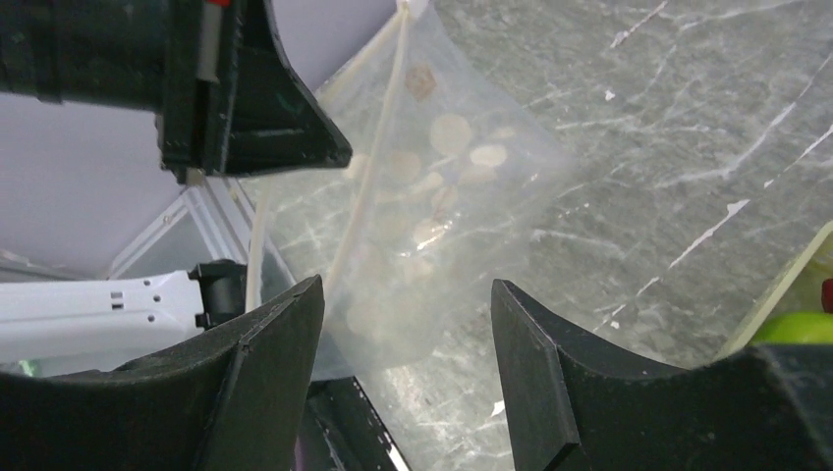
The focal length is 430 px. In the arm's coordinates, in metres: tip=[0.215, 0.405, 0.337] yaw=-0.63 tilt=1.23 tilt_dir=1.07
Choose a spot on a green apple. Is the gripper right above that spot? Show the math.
Green apple: pixel (800, 328)
Spot straight below the gripper: (531, 350)
Offset right in the picture ≈ 0.206 m
Offset up in the picture ≈ 0.008 m
Picture right, in the arm's axes = (cos(yaw), sin(yaw)) = (cos(-0.63), sin(-0.63)) = (0.808, -0.589)
Picture up, in the arm's axes = (-sin(yaw), cos(yaw)) = (0.589, 0.808)
Move = offset right × picture right + offset up × picture up = 0.206 × (0.808, -0.589) + 0.008 × (0.589, 0.808) = (0.171, -0.115) m
New position = tip + move = (0.215, 0.405) + (0.171, -0.115) = (0.386, 0.290) m
Distance to move = √(0.171² + (-0.115)²) = 0.206 m
Lined up (within 0.02 m)? 0.206 ≥ 0.02, so no
